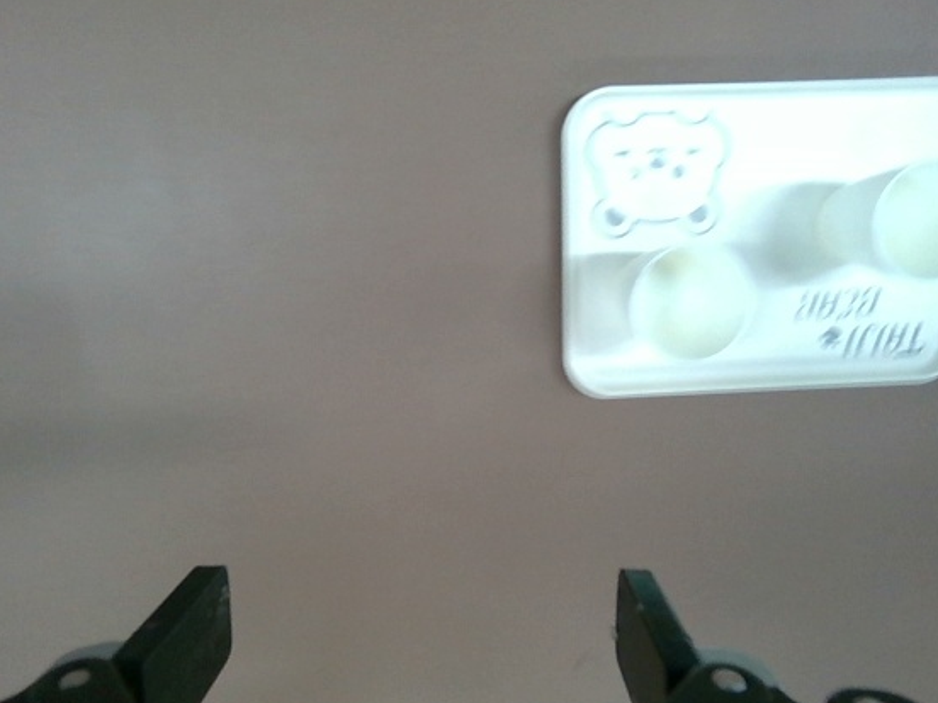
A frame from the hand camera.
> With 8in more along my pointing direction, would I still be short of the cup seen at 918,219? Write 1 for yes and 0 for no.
1
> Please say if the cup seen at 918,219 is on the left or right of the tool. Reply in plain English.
Relative to the gripper, the cup seen at 918,219 is on the right.
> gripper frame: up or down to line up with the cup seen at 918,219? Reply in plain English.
In the end effector's frame, the vertical direction toward the cup seen at 918,219 is up.
